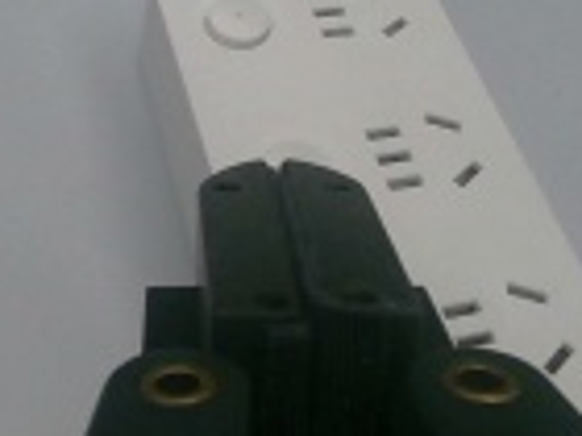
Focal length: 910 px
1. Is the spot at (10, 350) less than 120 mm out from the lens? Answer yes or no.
No.
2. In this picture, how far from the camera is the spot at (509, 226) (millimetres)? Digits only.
186
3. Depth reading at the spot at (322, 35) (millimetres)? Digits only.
204
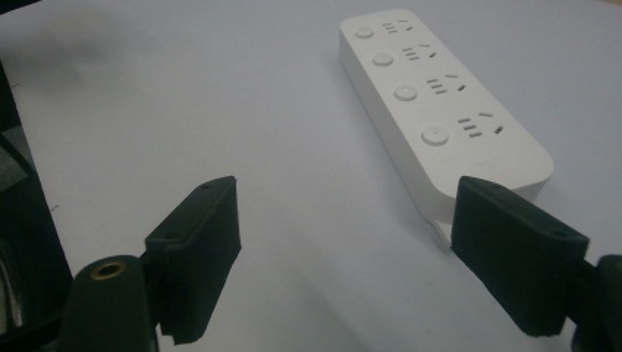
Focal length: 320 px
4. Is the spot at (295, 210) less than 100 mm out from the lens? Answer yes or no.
No.
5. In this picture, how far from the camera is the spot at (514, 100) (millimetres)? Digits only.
242
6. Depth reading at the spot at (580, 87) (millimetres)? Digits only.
245
